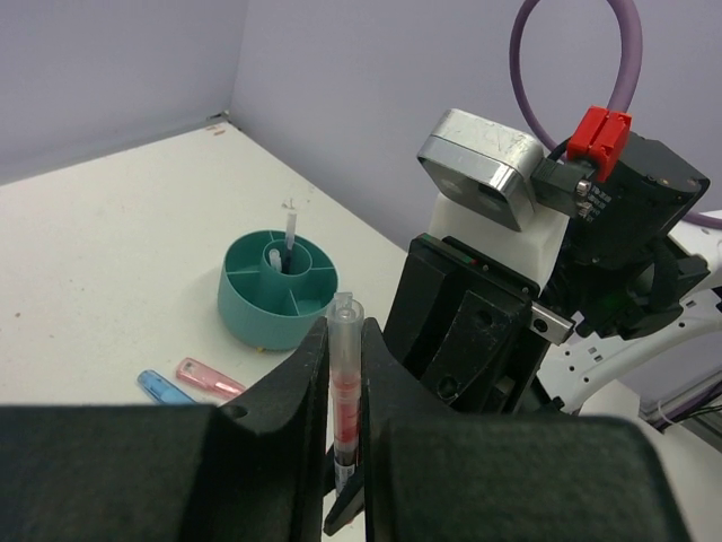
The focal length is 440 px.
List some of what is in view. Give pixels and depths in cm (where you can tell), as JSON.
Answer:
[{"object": "red plug", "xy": [598, 133], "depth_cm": 14.9}, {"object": "teal cup", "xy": [257, 318], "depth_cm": 52.1}, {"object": "purple cable", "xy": [627, 51]}]

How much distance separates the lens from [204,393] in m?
0.52

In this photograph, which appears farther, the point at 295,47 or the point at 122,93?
the point at 295,47

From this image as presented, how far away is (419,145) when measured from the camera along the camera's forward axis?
78.3cm

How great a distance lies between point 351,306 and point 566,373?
434 mm

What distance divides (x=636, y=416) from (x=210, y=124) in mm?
984

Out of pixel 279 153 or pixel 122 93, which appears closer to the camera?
pixel 122 93

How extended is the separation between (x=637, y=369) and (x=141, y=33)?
3.265 feet

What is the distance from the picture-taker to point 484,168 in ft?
0.49

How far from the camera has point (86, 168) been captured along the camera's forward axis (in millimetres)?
689

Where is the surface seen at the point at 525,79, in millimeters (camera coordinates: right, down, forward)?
(234, -289, 649)

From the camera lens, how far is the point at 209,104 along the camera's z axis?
35.90 inches

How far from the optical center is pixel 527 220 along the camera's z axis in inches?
6.70

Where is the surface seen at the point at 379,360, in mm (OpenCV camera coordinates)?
(3, 21, 105)

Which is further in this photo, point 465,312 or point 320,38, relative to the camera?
point 320,38

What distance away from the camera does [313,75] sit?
829 millimetres

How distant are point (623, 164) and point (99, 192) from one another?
710 mm

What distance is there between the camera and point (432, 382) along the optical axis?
0.603 feet
